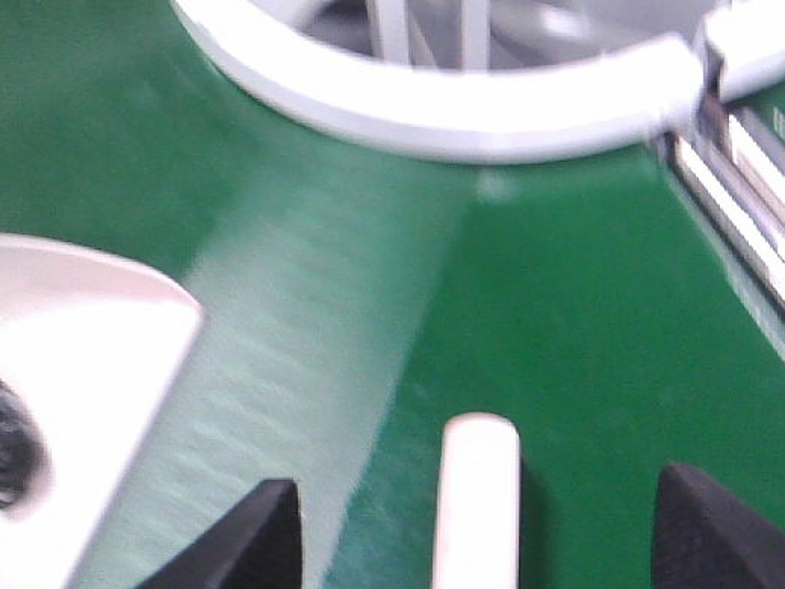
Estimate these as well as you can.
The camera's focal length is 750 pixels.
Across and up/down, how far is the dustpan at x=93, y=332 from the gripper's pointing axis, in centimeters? Left: 23.2 cm and down: 9.4 cm
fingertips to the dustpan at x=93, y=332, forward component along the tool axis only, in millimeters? About 342 mm
